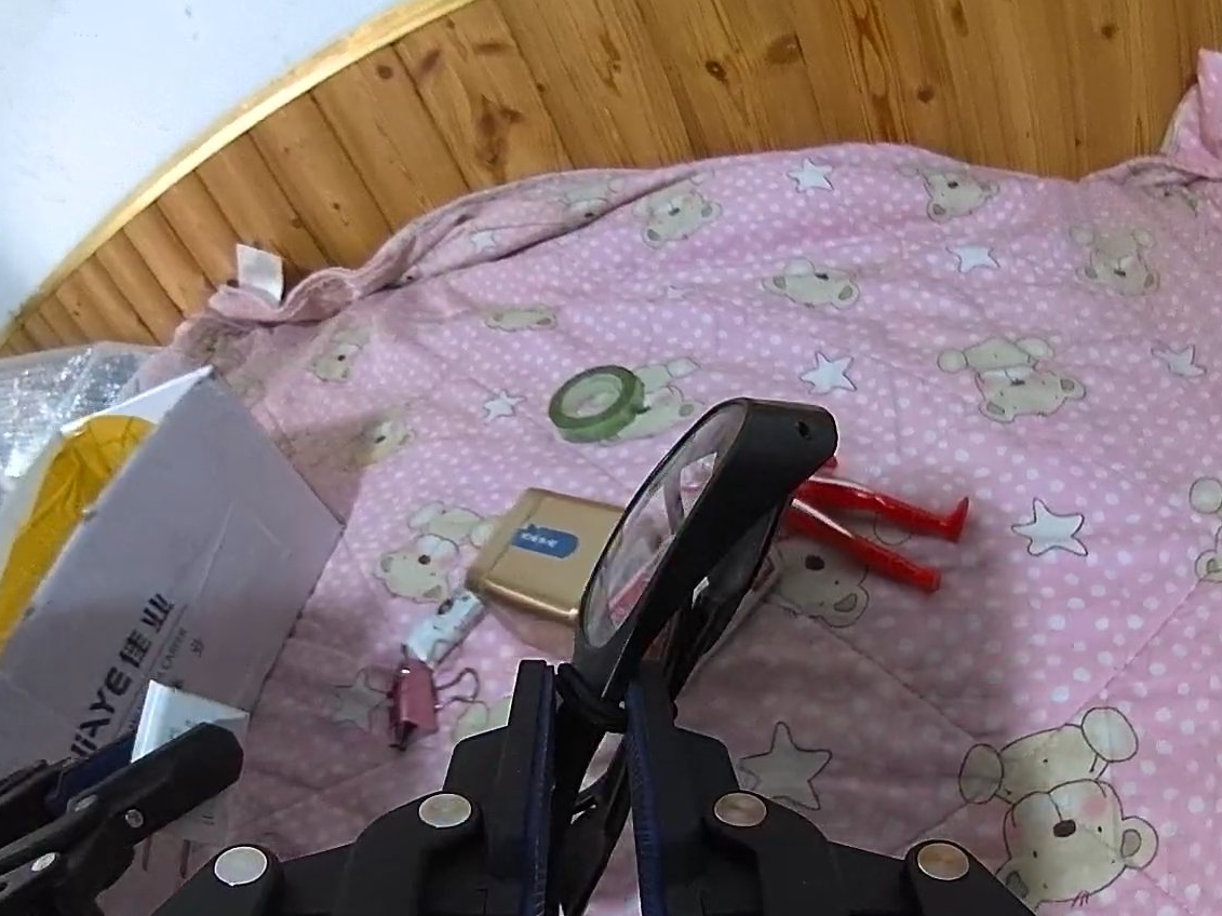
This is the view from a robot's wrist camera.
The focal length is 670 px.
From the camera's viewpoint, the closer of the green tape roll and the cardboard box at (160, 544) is the cardboard box.
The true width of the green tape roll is 5 cm.
